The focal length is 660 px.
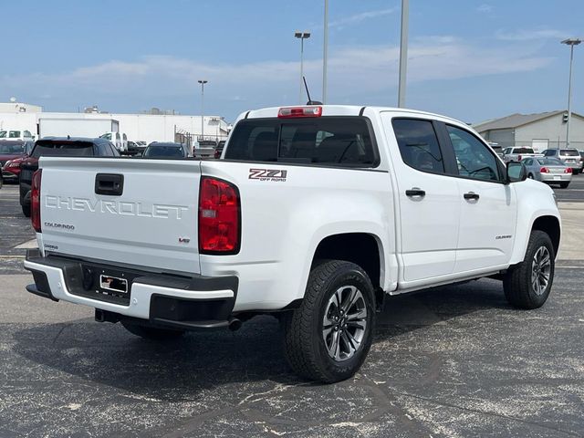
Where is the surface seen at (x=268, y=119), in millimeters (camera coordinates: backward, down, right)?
(-5824, -873, -205)

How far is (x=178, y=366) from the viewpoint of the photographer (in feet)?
16.3

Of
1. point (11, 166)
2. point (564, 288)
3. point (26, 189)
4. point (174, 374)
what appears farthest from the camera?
point (11, 166)

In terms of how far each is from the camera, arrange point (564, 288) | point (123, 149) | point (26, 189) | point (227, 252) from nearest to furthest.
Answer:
point (227, 252) → point (564, 288) → point (26, 189) → point (123, 149)

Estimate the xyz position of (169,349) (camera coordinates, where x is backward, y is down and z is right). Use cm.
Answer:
(-541, 107, -101)

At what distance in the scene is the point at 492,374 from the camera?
16.0 feet

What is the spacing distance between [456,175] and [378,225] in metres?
1.32

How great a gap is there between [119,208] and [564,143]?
72602 mm

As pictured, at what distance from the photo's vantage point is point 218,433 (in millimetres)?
3775

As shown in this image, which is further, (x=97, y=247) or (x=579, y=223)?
(x=579, y=223)

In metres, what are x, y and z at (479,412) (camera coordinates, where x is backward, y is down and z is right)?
(-4.13, 1.21, 1.17)

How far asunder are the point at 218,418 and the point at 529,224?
13.1 ft

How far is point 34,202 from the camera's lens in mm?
4902

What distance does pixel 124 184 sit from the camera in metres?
4.17

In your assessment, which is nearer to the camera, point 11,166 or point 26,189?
point 26,189

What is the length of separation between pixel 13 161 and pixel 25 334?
60.9 feet

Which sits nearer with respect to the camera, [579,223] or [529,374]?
[529,374]

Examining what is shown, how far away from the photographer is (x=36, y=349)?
5359mm

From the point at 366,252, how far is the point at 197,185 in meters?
1.68

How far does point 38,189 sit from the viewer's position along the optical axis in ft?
15.8

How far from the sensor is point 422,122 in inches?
220

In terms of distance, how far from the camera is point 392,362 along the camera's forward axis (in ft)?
16.8

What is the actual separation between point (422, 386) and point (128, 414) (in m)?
1.99
